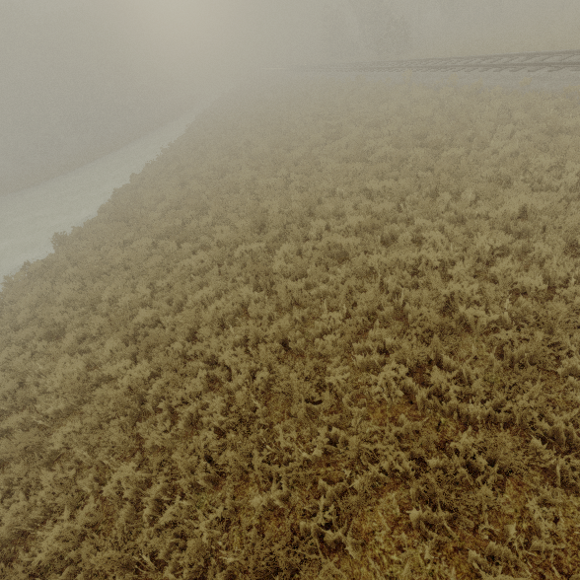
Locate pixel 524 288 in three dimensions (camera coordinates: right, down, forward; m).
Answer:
(4.48, -0.03, 5.88)

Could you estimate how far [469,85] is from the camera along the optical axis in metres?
15.7

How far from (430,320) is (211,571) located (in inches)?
187

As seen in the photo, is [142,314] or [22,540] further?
[142,314]

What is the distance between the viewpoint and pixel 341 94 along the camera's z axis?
77.6ft

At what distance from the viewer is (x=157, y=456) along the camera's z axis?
5770 mm

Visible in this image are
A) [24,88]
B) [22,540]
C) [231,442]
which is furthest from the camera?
[24,88]

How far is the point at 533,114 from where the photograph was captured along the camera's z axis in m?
11.3

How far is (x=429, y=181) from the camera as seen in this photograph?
9895mm

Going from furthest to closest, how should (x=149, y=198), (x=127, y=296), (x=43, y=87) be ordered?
(x=43, y=87)
(x=149, y=198)
(x=127, y=296)

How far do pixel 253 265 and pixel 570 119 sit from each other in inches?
459

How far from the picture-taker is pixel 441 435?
15.0 feet

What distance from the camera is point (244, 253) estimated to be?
9782 millimetres

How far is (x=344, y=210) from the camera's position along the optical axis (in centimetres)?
1021

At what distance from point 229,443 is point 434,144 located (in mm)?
12012

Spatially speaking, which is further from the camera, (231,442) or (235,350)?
(235,350)

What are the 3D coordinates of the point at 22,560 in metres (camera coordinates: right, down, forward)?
(-4.21, 4.27, 5.10)

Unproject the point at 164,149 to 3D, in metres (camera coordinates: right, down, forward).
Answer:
(-10.73, -12.04, 27.47)

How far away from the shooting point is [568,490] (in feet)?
12.1

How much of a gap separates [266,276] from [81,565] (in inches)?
244

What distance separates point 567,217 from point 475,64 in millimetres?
15362

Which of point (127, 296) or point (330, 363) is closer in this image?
point (330, 363)
